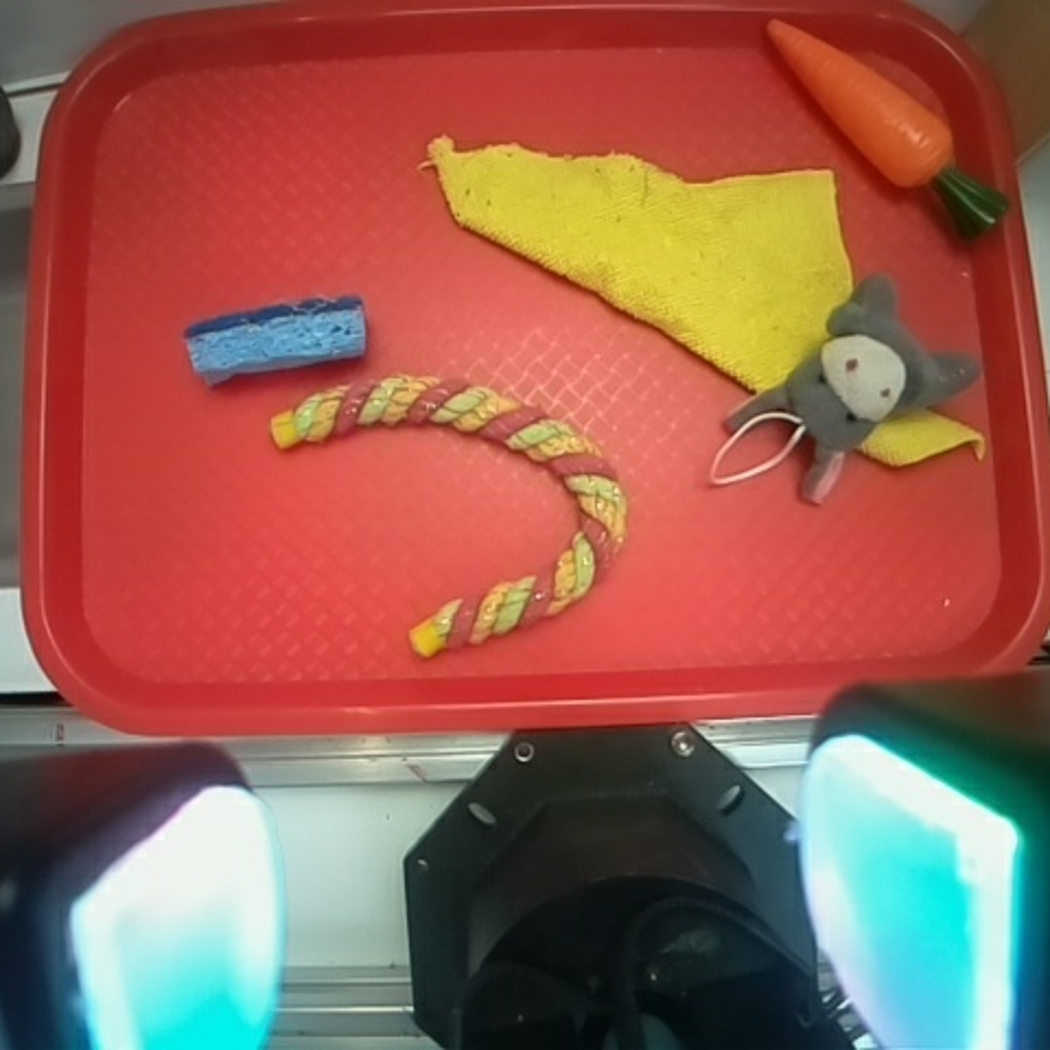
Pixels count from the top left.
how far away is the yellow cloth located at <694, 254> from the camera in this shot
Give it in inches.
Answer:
11.2in
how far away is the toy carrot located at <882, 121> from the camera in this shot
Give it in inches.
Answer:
11.1in
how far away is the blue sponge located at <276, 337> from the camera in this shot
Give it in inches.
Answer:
10.4in
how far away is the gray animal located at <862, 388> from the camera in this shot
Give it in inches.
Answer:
9.8in
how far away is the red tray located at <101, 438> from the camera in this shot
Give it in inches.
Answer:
11.1in
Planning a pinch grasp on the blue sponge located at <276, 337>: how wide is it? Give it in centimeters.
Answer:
2.3cm
